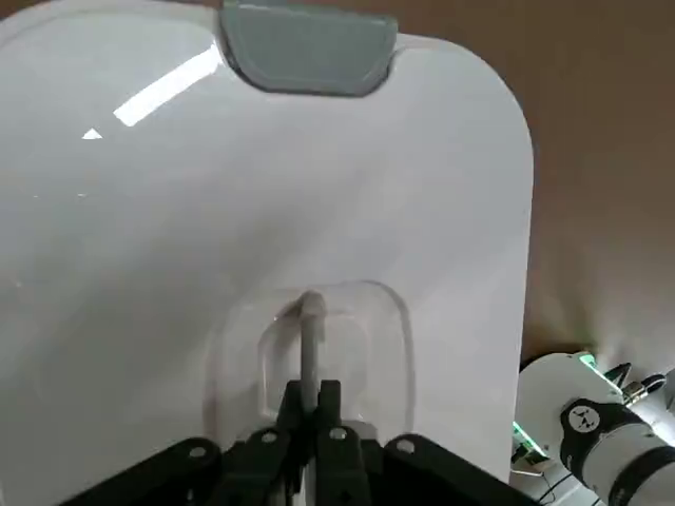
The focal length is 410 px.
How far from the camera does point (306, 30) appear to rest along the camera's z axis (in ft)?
0.451

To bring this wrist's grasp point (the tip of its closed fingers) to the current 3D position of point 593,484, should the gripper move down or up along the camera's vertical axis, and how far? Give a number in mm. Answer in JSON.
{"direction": "down", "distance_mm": 236}

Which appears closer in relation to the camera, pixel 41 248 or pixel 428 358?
pixel 41 248

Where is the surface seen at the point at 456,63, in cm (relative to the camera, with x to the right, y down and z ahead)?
(4.7, -7.7, 16.4)

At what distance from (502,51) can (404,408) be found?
1.006 ft

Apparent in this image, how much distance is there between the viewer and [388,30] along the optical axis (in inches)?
5.79

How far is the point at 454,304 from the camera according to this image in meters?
0.188

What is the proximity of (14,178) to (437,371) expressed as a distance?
17.8cm

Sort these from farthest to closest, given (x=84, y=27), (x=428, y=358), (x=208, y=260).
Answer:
(x=428, y=358) > (x=208, y=260) > (x=84, y=27)

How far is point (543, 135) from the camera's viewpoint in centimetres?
40.0

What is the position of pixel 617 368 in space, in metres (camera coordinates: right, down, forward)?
(0.419, 0.171, 0.609)

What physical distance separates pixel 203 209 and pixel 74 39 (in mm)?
60

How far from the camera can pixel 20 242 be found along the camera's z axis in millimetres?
123

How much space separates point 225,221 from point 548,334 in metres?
0.539

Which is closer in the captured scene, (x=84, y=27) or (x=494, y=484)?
(x=494, y=484)

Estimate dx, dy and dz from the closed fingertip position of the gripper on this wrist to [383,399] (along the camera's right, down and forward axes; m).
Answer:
(0.029, 0.013, 0.035)

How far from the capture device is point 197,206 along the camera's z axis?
14.1cm

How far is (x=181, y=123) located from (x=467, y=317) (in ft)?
0.477

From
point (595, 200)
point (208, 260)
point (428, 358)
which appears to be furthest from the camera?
point (595, 200)

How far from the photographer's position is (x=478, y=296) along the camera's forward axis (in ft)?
0.624

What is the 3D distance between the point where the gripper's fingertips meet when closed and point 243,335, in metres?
0.038

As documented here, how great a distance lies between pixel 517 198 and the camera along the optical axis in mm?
185

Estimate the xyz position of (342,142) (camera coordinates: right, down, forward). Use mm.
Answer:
(1, -42, 154)

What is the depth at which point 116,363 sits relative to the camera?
0.477ft

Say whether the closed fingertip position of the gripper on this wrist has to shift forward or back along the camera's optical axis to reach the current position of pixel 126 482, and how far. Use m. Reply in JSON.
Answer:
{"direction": "back", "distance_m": 0.064}

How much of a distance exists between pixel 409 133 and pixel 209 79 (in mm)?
78

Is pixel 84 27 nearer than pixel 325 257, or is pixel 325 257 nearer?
pixel 84 27
